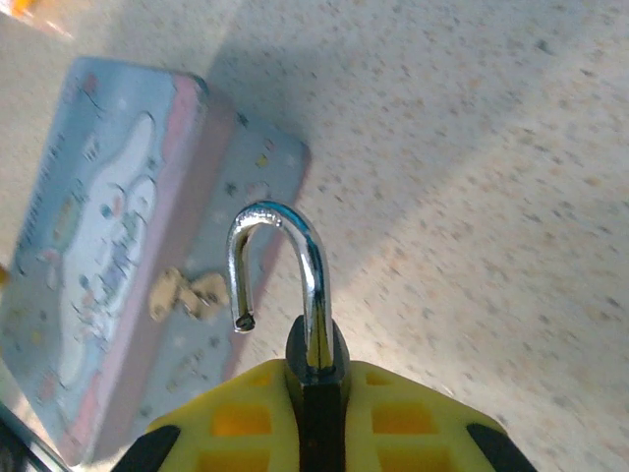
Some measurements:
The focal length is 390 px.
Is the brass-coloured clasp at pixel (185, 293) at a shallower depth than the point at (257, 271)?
yep
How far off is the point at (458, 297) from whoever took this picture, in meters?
0.156
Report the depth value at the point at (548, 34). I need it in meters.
0.149
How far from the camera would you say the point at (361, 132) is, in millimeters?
190
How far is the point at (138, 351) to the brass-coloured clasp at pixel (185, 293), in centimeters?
3.0
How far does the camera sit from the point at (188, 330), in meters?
0.176
